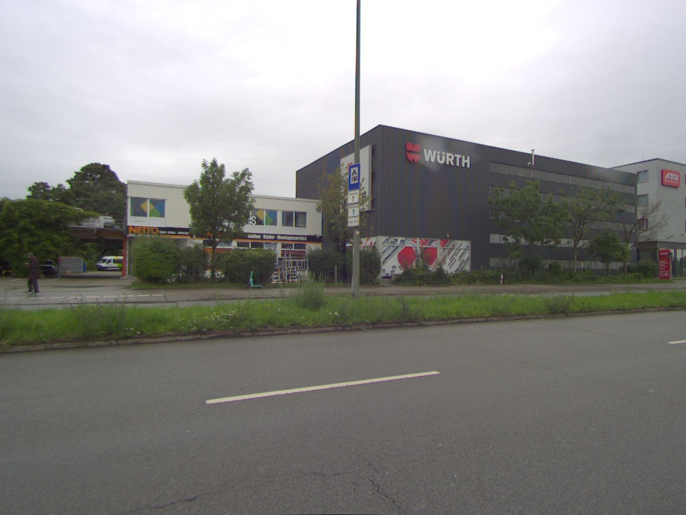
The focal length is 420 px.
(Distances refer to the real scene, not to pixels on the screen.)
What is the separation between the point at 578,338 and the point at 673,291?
11042 millimetres

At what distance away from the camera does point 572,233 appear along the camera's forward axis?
138ft

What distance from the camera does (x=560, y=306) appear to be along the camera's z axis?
12057mm

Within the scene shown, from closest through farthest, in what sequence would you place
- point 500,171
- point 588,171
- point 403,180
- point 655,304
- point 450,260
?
point 655,304
point 403,180
point 450,260
point 500,171
point 588,171

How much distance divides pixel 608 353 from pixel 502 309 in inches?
165

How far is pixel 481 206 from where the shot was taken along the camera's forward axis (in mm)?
40192

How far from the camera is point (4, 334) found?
20.4 feet

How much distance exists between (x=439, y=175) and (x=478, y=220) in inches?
233

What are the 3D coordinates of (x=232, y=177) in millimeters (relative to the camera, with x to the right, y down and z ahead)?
(-6929, -4764, 26260)

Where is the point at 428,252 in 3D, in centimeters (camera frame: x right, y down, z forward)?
(750, -39, 3714)

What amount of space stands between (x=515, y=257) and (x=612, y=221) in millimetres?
18707

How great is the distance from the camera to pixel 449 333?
8.18m

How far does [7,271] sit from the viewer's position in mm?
36097

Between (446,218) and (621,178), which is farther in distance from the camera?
(621,178)

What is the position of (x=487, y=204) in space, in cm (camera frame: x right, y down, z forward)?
(1367, -481, 4034)

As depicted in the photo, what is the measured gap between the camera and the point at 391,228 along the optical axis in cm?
3518

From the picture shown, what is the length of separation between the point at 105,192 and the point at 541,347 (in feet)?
284

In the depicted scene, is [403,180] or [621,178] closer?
[403,180]

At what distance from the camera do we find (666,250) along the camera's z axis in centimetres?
4768

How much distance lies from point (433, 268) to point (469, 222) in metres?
8.85

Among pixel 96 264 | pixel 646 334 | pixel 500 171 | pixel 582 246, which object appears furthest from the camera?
pixel 96 264

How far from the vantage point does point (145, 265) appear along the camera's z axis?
75.9ft

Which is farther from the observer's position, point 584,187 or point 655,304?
point 584,187
